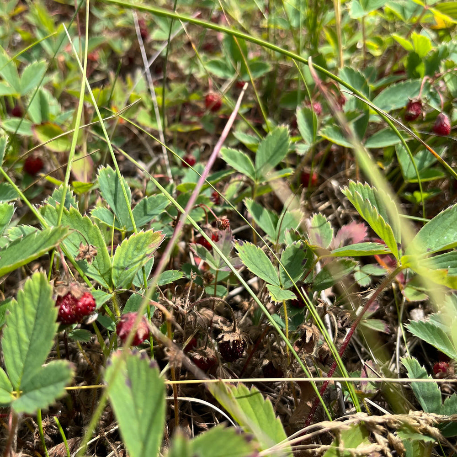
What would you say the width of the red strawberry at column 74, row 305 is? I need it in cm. 1.2 cm
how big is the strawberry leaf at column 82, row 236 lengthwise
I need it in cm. 3.1 cm
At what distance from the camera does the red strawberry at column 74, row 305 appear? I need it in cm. 17.6 cm
